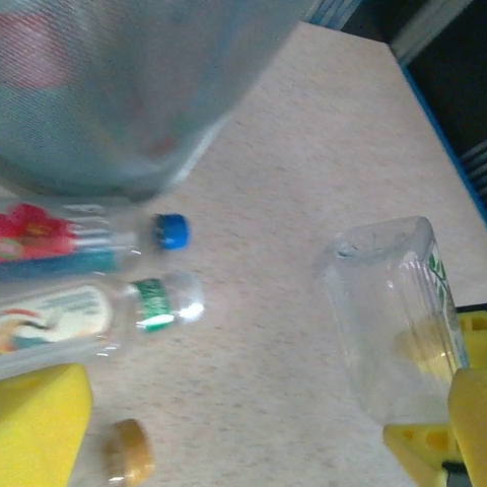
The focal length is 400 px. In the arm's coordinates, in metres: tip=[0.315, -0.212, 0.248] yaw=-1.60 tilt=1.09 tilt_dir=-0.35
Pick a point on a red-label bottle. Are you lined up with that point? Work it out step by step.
Red-label bottle: at (40, 238)
Going straight down, the gripper lands at: (101, 437)
Offset right in the image ~ -0.067 m
Offset up in the image ~ 0.111 m
Image right, in the arm's axes = (cos(yaw), sin(yaw)) = (cos(-1.60), sin(-1.60)) = (-0.029, -1.000)
Image up, in the arm's axes = (-sin(yaw), cos(yaw)) = (1.000, -0.029)
Move = offset right * image right + offset up * image up = -0.067 * (-0.029, -1.000) + 0.111 * (1.000, -0.029) = (0.113, 0.064) m
New position = tip + move = (0.315, -0.212) + (0.113, 0.064) = (0.428, -0.148) m
Length of the move = sqrt(0.113**2 + 0.064**2) = 0.130 m
Lined up (within 0.02 m)? 0.130 >= 0.02, so no
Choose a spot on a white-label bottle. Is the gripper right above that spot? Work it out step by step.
White-label bottle: at (60, 320)
Going straight down, the gripper lands at: (101, 437)
Offset right in the image ~ -0.043 m
Offset up in the image ~ 0.061 m
Image right, in the arm's axes = (cos(yaw), sin(yaw)) = (cos(-1.60), sin(-1.60)) = (-0.029, -1.000)
Image up, in the arm's axes = (-sin(yaw), cos(yaw)) = (1.000, -0.029)
Move = offset right * image right + offset up * image up = -0.043 * (-0.029, -1.000) + 0.061 * (1.000, -0.029) = (0.062, 0.041) m
New position = tip + move = (0.315, -0.212) + (0.062, 0.041) = (0.377, -0.171) m
Length of the move = sqrt(0.062**2 + 0.041**2) = 0.074 m
Lined up (within 0.02 m)? 0.074 >= 0.02, so no
